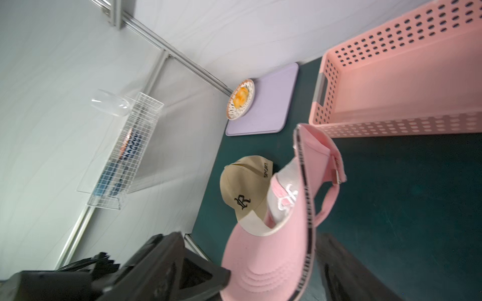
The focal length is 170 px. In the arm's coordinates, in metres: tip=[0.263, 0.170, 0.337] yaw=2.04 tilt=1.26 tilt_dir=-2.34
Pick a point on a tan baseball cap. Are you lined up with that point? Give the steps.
Tan baseball cap: pixel (242, 187)
Spot straight below the gripper: (389, 272)
Gap right in the picture ≈ -0.264 m
Gap up in the picture ≈ 0.198 m
Picture right, in the arm's axes = (cos(yaw), sin(yaw)) = (cos(2.04), sin(2.04)) = (-0.452, 0.892)
Picture up, in the arm's axes = (-sin(yaw), cos(yaw)) = (-0.892, -0.452)
Move = gap right × picture right + gap up × picture up = -0.264 × (-0.452, 0.892) + 0.198 × (-0.892, -0.452) = (-0.057, -0.325) m
Goal = tip + move = (0.263, 0.170) + (-0.057, -0.325) = (0.206, -0.155) m
Distance to move = √((-0.057)² + (-0.325)²) = 0.330 m
Lined up (within 0.02 m)? 0.330 ≥ 0.02, so no
